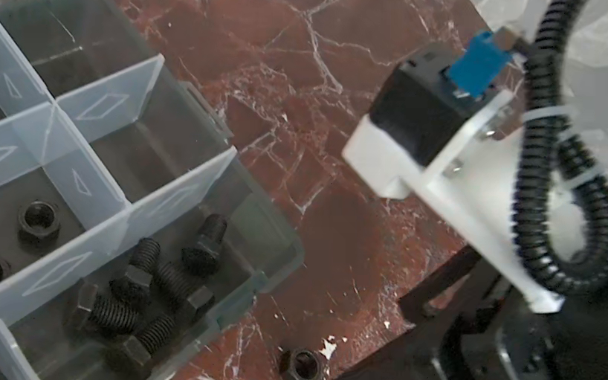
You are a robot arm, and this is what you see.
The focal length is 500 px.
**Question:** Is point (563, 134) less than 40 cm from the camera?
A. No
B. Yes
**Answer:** B.

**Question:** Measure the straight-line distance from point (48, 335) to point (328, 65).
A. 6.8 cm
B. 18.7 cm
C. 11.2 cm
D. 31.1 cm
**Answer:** D.

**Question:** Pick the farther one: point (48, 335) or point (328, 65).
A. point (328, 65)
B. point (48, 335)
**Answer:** A.

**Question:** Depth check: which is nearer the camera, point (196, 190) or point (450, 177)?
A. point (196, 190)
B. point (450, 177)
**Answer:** B.

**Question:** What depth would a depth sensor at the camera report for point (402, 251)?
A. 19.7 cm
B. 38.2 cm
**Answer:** B.

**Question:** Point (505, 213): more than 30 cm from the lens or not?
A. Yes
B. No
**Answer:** B.

